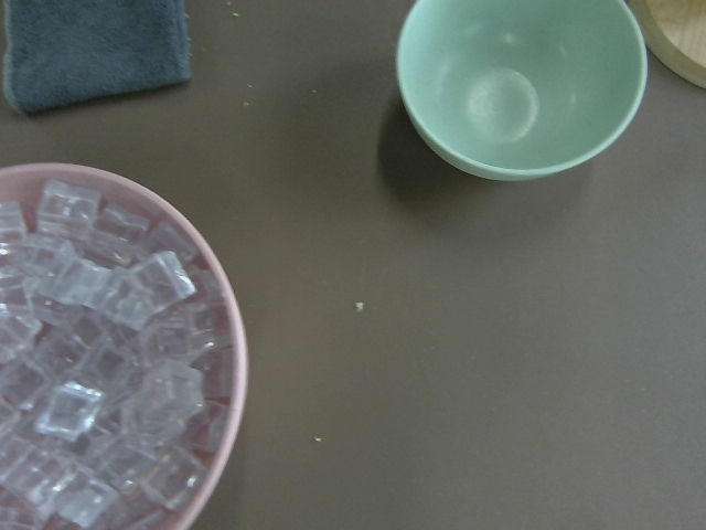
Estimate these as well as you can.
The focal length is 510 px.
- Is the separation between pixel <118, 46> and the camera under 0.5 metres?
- Yes
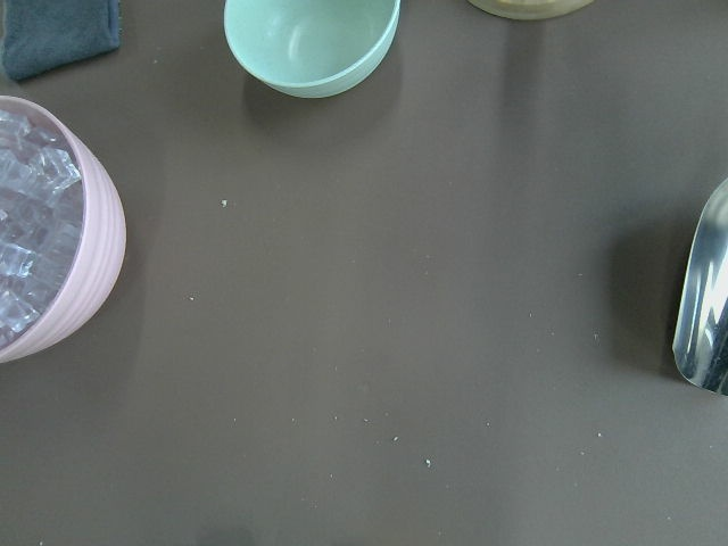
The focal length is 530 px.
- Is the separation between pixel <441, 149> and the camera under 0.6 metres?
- Yes
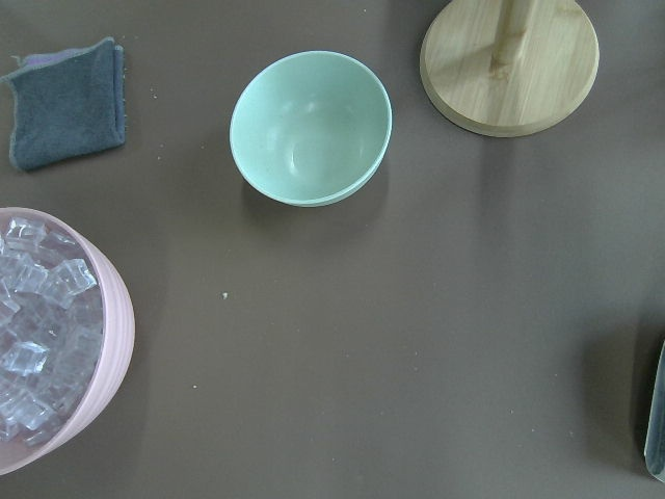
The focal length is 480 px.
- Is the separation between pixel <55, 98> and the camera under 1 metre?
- Yes
